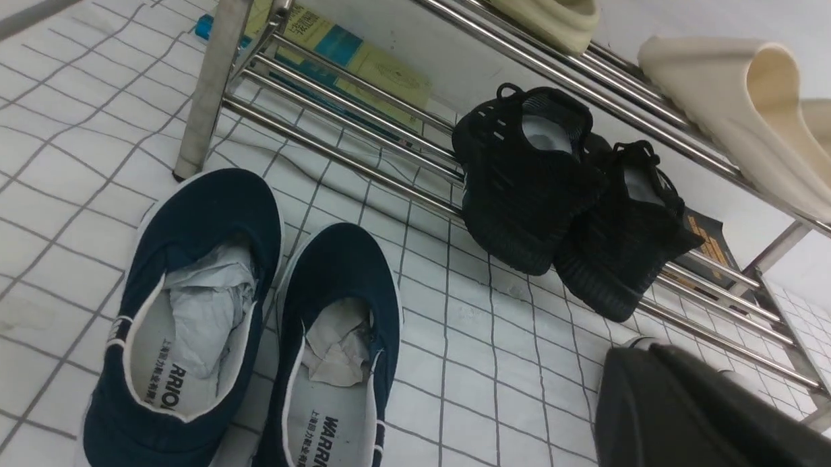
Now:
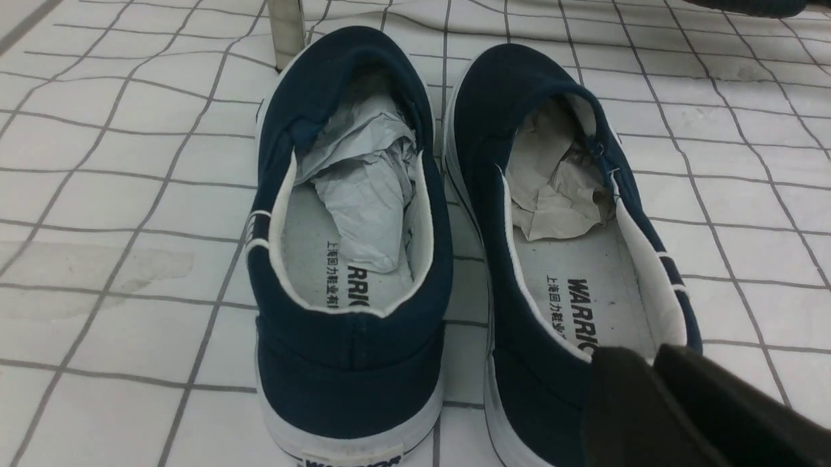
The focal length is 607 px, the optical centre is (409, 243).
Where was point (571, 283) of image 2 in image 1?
[327, 419]
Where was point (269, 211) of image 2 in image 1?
[132, 318]
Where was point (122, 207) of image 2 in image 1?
[8, 255]
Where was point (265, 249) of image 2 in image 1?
[121, 348]
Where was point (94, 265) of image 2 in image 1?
out of view
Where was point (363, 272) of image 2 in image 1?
[183, 372]
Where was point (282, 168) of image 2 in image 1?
[151, 284]
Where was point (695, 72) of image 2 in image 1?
[482, 278]
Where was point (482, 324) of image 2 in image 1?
[256, 431]
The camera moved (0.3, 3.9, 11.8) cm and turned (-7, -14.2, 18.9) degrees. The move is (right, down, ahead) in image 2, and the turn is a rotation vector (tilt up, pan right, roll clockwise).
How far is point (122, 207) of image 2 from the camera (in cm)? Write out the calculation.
Match in image 1: (8, 255)
Lens distortion: small
Without the rotation = (8, 255) rotated by (7, 14.2, -18.9) degrees = (207, 276)
Parallax in x = 207 - 122 = 85 px
Pixels from centre = 207 - 409 = -202 px
Depth = (focal length · move right - pixels from centre · move ahead) / parallax = (607 · 0.3 - (-202) · 11.8) / 85 = (182.1 - (-2383.6)) / 85 = 2565.7 / 85 = 30.2 cm
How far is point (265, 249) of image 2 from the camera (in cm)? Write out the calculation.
Match in image 1: (121, 348)
Lens distortion: small
Without the rotation = (121, 348) rotated by (7, 14.2, -18.9) degrees = (323, 325)
Parallax in y = 325 - 249 = 76 px
Pixels from centre = 325 - 243 = 82 px
Depth = (focal length · move down - pixels from centre · move ahead) / parallax = (607 · 3.9 - 82 · 11.8) / 76 = (2367.3 - 967.6) / 76 = 1399.7 / 76 = 18.4 cm
